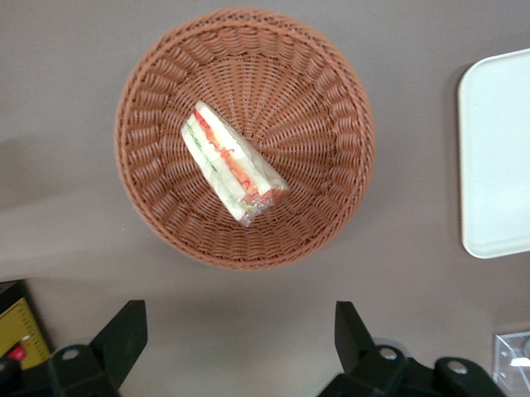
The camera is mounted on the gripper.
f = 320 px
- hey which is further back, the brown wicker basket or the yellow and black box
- the yellow and black box
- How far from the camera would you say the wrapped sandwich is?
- 30.7 cm
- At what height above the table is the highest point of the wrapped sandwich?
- 12.8 cm
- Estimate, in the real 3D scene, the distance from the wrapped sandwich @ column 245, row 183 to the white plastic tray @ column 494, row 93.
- 33.1 cm
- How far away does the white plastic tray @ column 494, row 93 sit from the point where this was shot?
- 39.0 cm
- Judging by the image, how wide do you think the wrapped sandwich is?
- 5.7 cm
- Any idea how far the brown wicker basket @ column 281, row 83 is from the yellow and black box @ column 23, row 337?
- 49.7 cm
